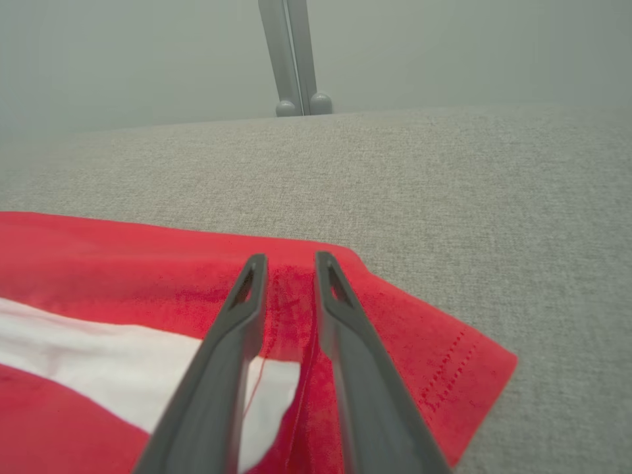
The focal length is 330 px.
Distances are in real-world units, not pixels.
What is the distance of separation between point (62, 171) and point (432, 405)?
347 mm

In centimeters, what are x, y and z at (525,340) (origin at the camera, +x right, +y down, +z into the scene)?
(8.3, 4.1, 13.7)

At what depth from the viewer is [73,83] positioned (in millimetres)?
627

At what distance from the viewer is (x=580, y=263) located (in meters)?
0.159

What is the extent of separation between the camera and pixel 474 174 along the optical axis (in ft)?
0.686

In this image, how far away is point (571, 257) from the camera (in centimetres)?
16.2

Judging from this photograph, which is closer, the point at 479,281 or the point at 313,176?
the point at 479,281

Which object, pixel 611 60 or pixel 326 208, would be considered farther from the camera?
pixel 611 60

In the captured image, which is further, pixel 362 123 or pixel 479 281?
pixel 362 123

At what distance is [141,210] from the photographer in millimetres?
220

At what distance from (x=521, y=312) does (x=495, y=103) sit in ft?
1.741

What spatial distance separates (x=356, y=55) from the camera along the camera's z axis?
540 mm

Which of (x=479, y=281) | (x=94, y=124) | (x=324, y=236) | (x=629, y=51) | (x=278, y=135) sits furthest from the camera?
(x=94, y=124)

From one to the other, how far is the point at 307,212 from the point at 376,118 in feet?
0.447

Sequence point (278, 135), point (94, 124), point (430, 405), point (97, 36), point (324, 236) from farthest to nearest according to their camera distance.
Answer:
point (94, 124), point (97, 36), point (278, 135), point (324, 236), point (430, 405)

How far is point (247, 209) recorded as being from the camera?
20.8 centimetres

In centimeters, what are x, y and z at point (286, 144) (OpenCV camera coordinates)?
(-2.4, -7.6, 26.5)

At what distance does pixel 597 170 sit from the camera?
0.661 feet

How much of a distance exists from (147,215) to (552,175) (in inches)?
10.03

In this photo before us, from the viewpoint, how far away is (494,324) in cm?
14.3

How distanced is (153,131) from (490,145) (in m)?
0.314

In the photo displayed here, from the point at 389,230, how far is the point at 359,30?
18.06 inches

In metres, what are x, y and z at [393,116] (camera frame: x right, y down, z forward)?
(0.066, -0.103, 0.285)
